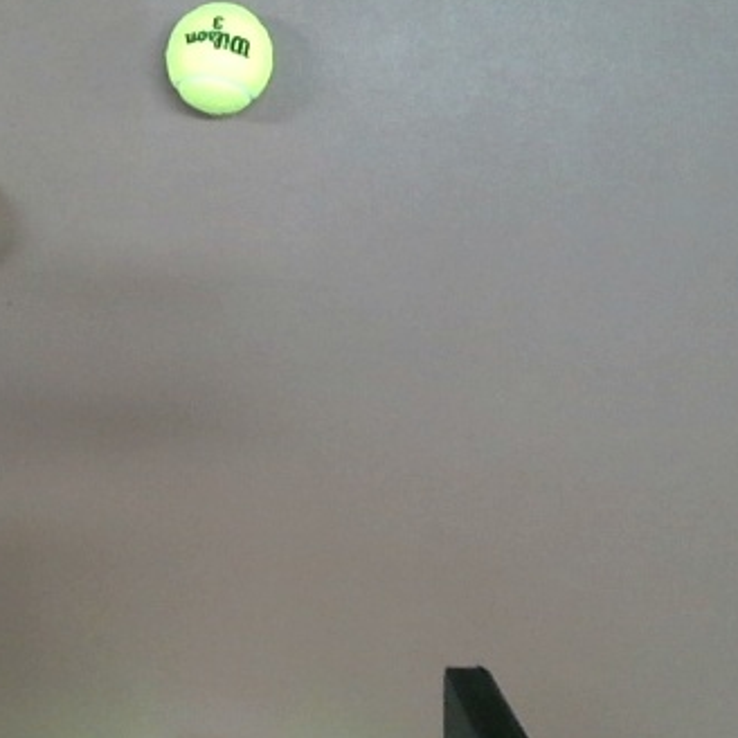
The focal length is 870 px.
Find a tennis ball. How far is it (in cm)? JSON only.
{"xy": [219, 50], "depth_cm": 53.4}
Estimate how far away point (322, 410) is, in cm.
65.1
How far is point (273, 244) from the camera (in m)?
0.62
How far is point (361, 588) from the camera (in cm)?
68.8
